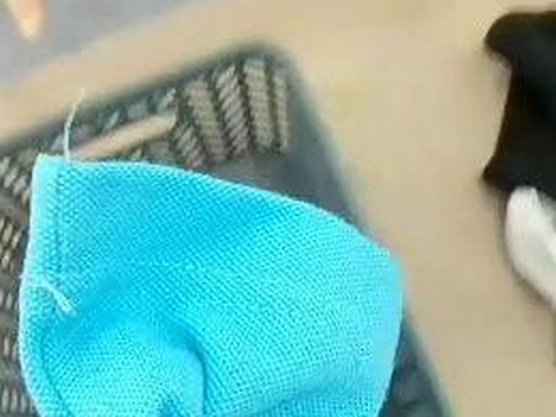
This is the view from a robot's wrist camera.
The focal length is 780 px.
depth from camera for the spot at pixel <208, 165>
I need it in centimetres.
Approximately 50.8 cm.

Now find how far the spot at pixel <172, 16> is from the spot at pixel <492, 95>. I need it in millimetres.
roughly 237 mm

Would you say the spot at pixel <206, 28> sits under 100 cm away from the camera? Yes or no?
yes

